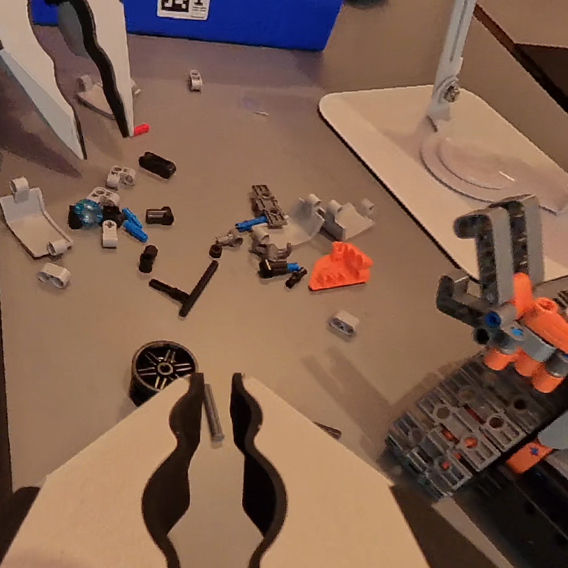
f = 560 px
[INFO] the spot at pixel (528, 21) z distance from camera (m): 0.759
[INFO] the spot at pixel (502, 31) depth value (m): 0.719
[INFO] depth at the spot at pixel (77, 3) (m): 0.342
[INFO] camera depth of the spot at pixel (285, 548) (m): 0.076
